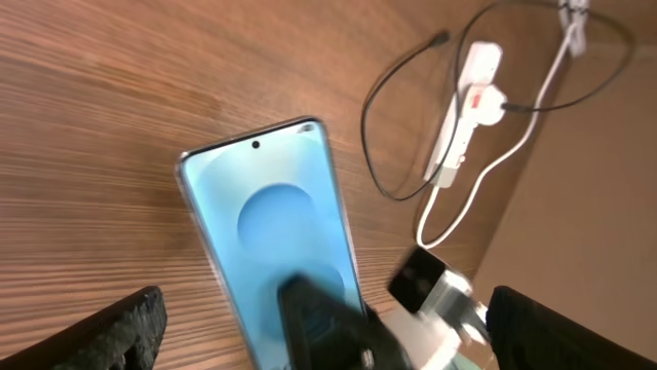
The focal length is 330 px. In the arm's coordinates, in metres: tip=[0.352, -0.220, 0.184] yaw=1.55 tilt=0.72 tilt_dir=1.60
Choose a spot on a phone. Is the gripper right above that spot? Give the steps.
Phone: pixel (259, 184)
Spot straight below the gripper: (211, 204)
Offset right in the picture ~ 0.022 m
Offset up in the picture ~ 0.005 m
Picture right, in the arm's axes = (cos(yaw), sin(yaw)) = (cos(1.55), sin(1.55)) = (0.021, 1.000)
Picture up, in the arm's axes = (-sin(yaw), cos(yaw)) = (-1.000, 0.021)
Move = offset right * picture right + offset up * picture up = 0.022 * (0.021, 1.000) + 0.005 * (-1.000, 0.021) = (-0.005, 0.022) m
New position = tip + move = (0.352, -0.220) + (-0.005, 0.022) = (0.347, -0.198) m
Distance to move = sqrt((-0.005)**2 + 0.022**2) = 0.023 m
Lined up (within 0.02 m)? 0.023 >= 0.02, so no
